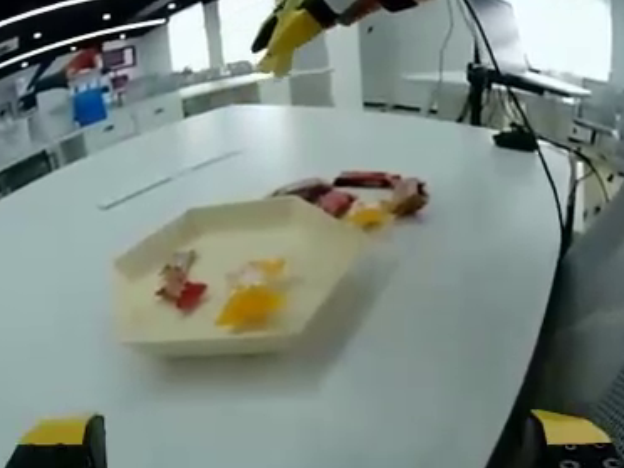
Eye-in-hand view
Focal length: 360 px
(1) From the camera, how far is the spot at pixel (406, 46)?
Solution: 436.4 centimetres.
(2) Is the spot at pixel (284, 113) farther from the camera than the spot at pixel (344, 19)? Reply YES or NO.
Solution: YES.
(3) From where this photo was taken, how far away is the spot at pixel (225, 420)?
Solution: 18.3 centimetres.
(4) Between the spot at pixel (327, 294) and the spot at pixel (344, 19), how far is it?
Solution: 24.9 centimetres.
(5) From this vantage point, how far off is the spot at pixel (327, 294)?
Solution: 27.1 centimetres.
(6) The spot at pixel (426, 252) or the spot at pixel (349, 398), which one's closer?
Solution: The spot at pixel (349, 398).
